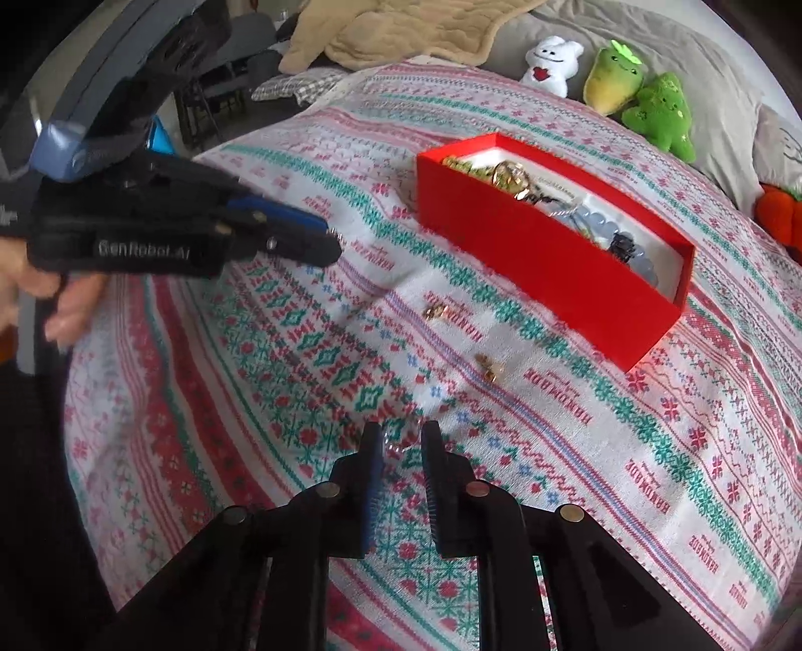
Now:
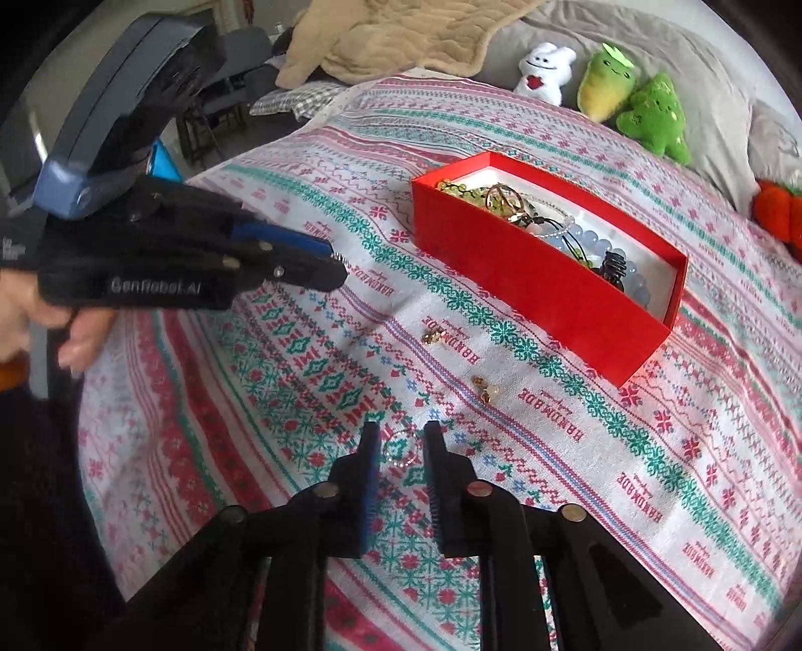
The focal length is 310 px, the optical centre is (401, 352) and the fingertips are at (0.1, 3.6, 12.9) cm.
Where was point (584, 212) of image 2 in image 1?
[591, 195]
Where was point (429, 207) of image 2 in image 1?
[434, 182]
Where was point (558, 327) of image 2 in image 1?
[564, 307]
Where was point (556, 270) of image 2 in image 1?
[563, 248]
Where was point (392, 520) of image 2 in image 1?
[389, 504]
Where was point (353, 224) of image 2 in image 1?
[353, 199]
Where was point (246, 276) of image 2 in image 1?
[239, 244]
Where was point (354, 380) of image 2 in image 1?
[350, 355]
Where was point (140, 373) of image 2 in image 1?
[128, 347]
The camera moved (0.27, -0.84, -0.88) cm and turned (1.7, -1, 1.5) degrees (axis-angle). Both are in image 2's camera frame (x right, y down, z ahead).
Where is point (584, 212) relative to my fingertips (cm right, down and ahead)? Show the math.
In image 1: (591, 195)
Lens distortion: too large to triangulate
Depth ≈ 17.7 cm
Right of the camera ≈ 13.1 cm
Down from the camera ≈ -10.1 cm
From the fingertips = (right, down, depth) − fingertips = (13.1, -10.1, 17.7) − (0.1, 3.6, 12.9) = (13.0, -13.7, 4.8) cm
Between the fingers? no
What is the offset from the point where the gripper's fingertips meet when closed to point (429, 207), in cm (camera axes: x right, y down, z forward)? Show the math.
In image 1: (434, 182)
Lens distortion: too large to triangulate
Depth ≈ 18.4 cm
Right of the camera ≈ 1.8 cm
Down from the camera ≈ -9.4 cm
From the fingertips = (right, down, depth) − fingertips = (1.8, -9.4, 18.4) − (0.1, 3.6, 12.9) = (1.7, -13.0, 5.5) cm
Between the fingers? no
